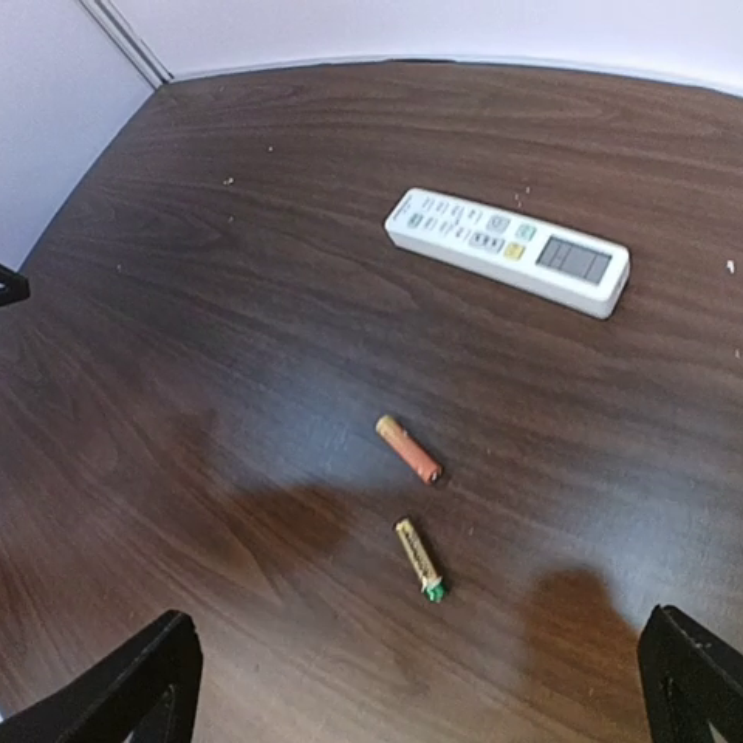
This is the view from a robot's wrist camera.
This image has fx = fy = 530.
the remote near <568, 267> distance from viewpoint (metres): 0.265
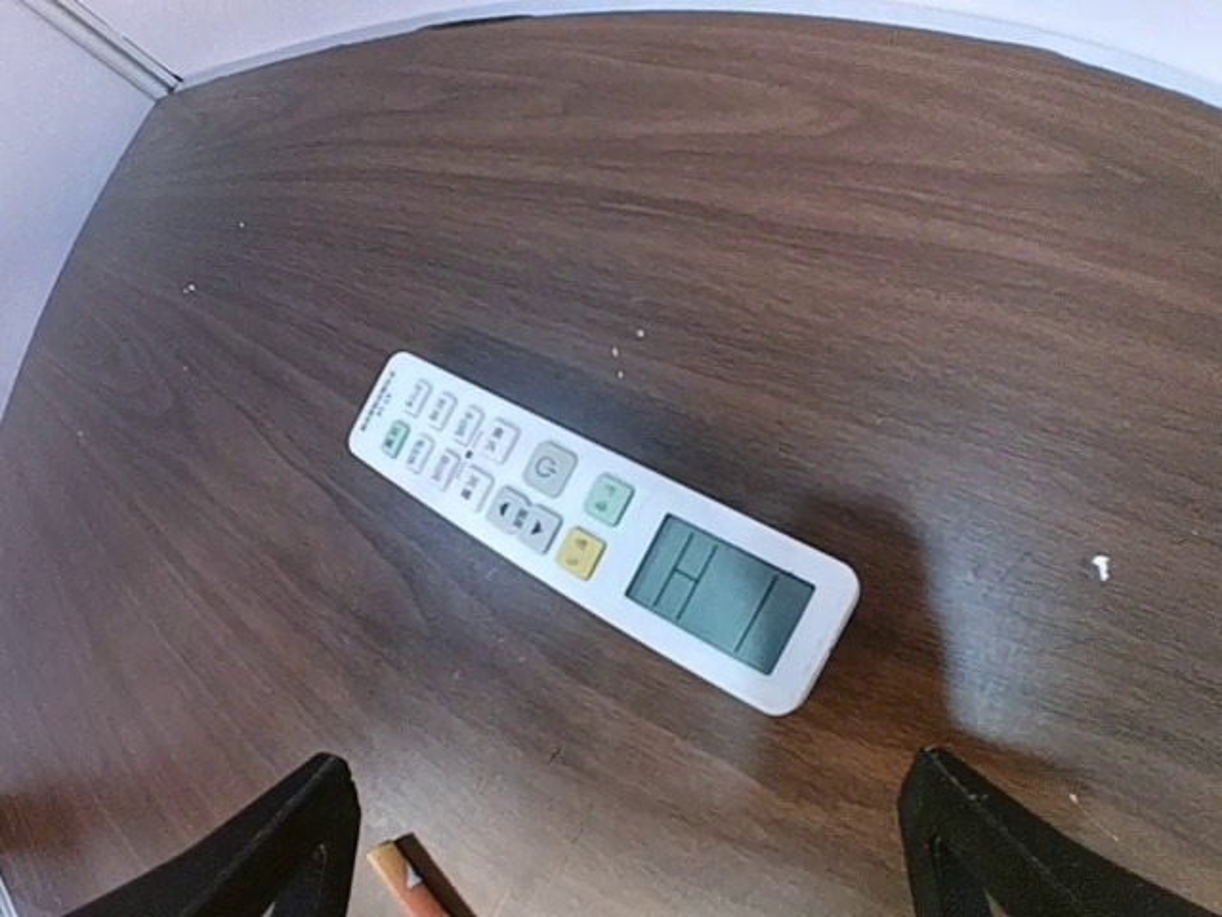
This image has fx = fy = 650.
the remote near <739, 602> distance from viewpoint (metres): 0.134
